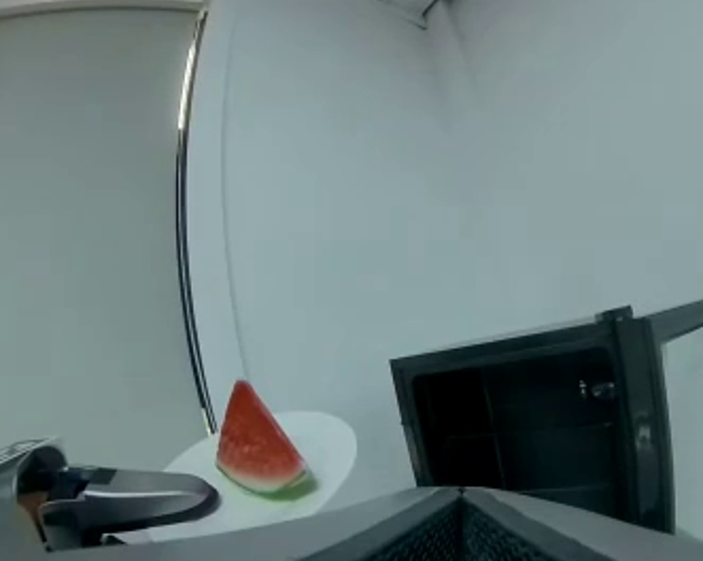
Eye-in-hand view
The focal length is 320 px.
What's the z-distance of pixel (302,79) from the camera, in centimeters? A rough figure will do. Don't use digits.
One hundred eleven centimetres
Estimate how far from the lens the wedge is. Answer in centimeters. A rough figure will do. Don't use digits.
Nineteen centimetres
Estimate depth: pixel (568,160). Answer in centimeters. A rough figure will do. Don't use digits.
Eighty-nine centimetres
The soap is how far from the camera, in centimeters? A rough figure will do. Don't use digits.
No soap visible
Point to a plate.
(309,449)
